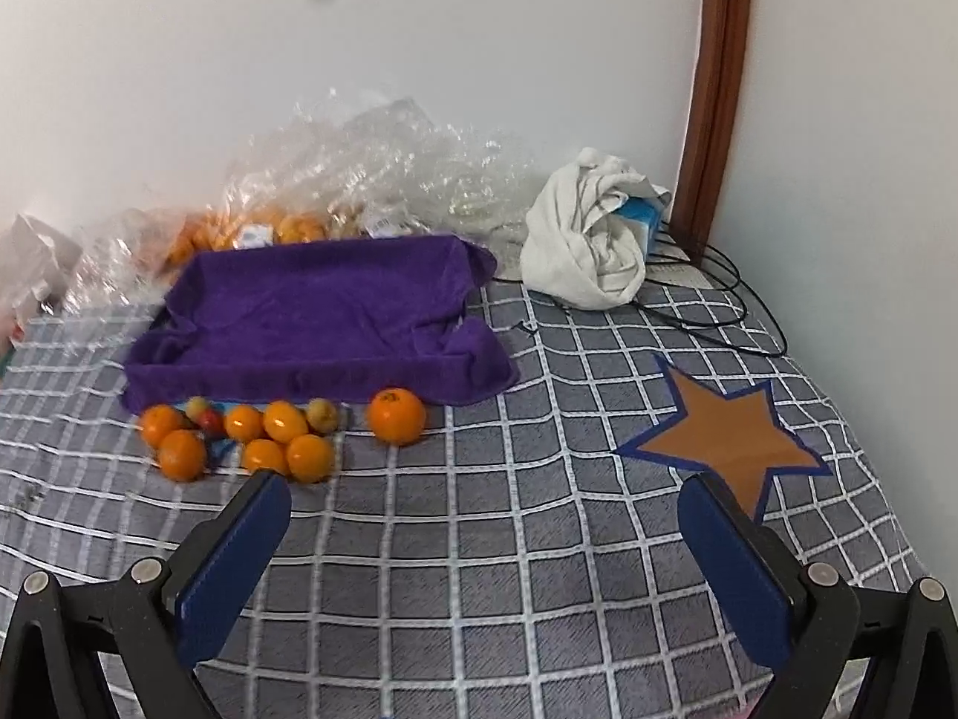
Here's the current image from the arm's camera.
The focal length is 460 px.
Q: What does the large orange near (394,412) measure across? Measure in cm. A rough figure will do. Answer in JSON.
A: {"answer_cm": 4}
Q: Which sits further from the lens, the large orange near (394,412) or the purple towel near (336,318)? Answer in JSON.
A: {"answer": "purple towel"}
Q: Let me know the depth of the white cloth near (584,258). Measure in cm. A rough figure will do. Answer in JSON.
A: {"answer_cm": 44}
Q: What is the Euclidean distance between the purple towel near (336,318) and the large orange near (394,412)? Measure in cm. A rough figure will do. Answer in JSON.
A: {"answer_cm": 16}
